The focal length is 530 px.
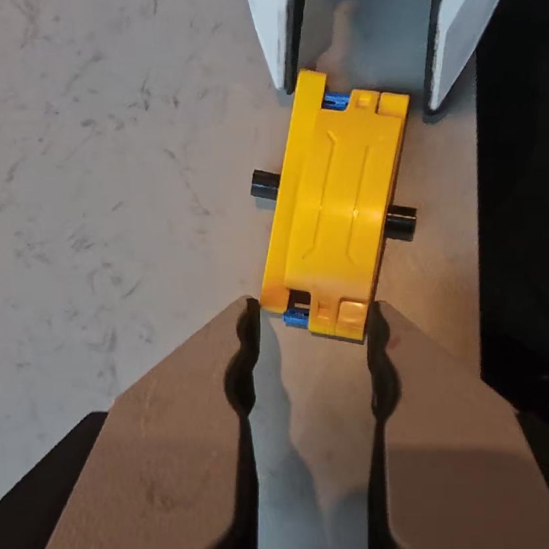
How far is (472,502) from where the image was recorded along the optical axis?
7.1cm

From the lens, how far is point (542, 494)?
0.071 meters

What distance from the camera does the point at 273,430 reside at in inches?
5.94

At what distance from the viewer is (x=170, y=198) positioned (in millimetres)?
174

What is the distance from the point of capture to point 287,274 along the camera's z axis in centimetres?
14.8

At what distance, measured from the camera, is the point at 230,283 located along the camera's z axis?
0.164m

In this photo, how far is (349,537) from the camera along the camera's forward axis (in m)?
0.140
